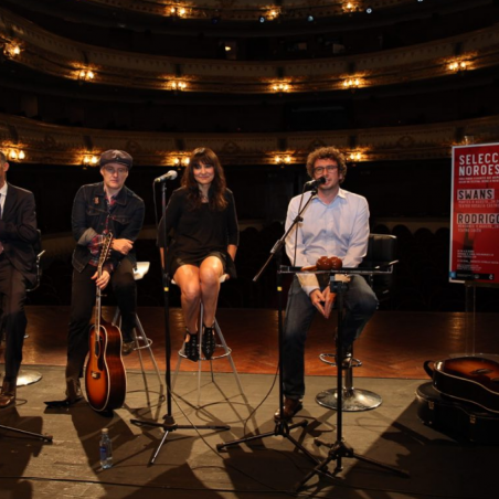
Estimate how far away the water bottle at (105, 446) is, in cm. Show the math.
Opposite edges: (105, 427), (106, 469)
Real size ≈ 20.7 cm
Size in pixels = sqrt((106 - 105)^2 + (469 - 427)^2) = 42 px
Focal length ≈ 550 px
Distance = focal length * real size / size in pixels = 550 * 20.7 / 42 = 271.1 cm
